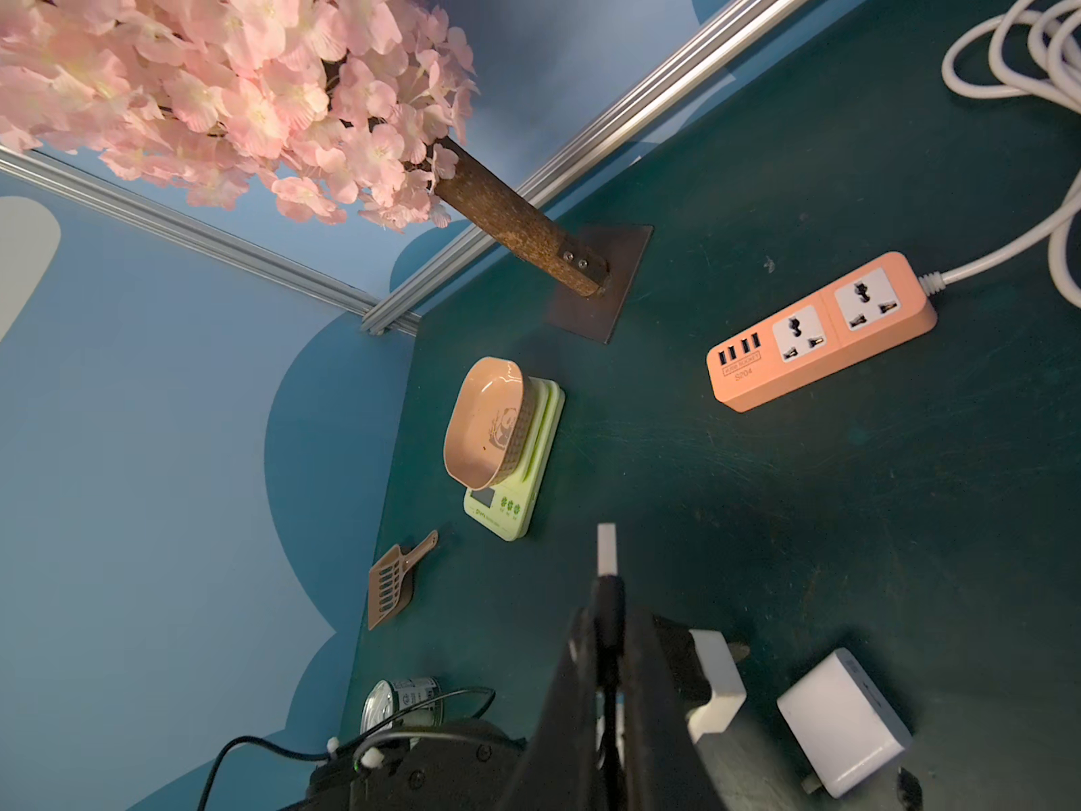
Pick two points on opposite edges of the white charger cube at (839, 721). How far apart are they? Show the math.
Actual span ≈ 5.5 cm
Edges: (802, 749), (880, 692)
Apparent span = √((880 − 802)² + (749 − 692)²) = 97 px
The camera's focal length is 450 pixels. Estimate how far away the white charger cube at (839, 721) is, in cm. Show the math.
Distance from the camera = focal length × actual span / apparent span = 450 × 5.5 / 97 = 25.5 cm
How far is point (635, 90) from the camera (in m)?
0.52
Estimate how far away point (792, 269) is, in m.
0.40
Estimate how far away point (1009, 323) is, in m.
0.28
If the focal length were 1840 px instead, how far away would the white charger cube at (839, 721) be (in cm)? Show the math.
Distance from the camera = focal length × actual span / apparent span = 1840 × 5.5 / 97 = 104.3 cm
